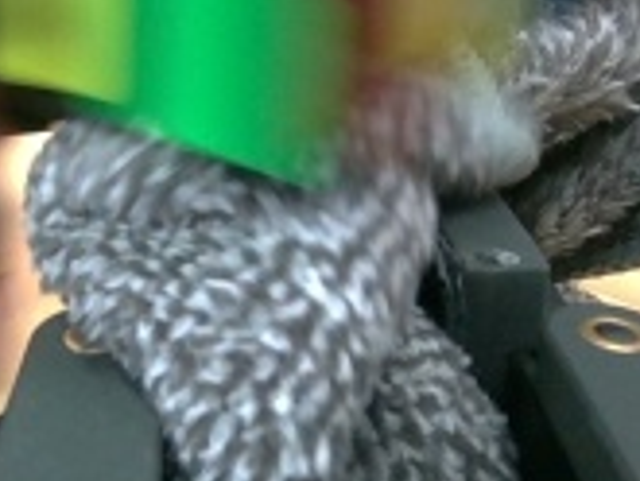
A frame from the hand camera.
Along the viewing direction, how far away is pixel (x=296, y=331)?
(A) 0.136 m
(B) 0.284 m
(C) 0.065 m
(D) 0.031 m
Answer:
C
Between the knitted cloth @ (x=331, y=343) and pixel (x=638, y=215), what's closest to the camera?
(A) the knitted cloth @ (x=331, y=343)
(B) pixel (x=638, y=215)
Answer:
A
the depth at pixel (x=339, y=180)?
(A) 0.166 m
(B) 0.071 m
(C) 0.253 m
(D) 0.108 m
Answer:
B
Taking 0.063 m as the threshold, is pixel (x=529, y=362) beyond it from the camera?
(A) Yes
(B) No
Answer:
A
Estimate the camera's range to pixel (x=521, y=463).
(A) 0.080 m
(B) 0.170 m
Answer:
A
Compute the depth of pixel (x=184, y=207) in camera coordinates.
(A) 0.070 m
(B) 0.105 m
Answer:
A
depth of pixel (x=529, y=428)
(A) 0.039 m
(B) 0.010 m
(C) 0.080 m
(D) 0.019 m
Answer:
C
